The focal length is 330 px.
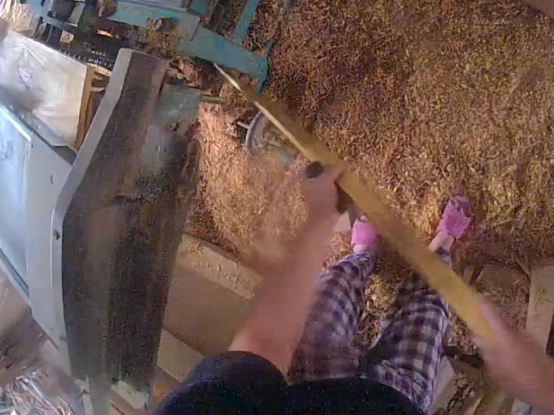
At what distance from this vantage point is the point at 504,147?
916 mm

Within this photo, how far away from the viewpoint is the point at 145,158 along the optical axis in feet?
1.437

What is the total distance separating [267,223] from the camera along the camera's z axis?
131.6 cm

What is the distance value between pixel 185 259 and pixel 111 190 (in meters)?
0.999

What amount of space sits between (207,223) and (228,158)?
0.298 metres

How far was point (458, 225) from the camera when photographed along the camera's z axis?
0.990 m

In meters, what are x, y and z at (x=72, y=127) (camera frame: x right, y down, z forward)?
(-0.371, -0.133, 0.491)

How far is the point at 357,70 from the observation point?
3.343ft

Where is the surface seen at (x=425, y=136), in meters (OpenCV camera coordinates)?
(0.499, -0.237, 1.003)

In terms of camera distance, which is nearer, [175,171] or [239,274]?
[175,171]

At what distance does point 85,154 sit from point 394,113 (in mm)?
951

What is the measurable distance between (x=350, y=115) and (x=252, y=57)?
15.41 inches

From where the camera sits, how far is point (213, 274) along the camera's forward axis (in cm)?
134.5

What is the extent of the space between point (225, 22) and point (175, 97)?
264 mm

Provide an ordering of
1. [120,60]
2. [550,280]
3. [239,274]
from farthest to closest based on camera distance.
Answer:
[239,274] → [550,280] → [120,60]

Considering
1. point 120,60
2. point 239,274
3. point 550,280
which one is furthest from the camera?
point 239,274

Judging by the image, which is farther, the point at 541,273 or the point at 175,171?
the point at 541,273

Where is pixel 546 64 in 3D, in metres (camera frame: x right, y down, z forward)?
(0.964, -0.505, 0.791)

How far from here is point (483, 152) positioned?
3.105ft

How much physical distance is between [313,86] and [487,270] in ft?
3.002

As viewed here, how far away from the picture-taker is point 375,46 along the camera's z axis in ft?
3.240

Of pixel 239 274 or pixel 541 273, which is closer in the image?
pixel 541 273

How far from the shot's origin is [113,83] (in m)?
0.335
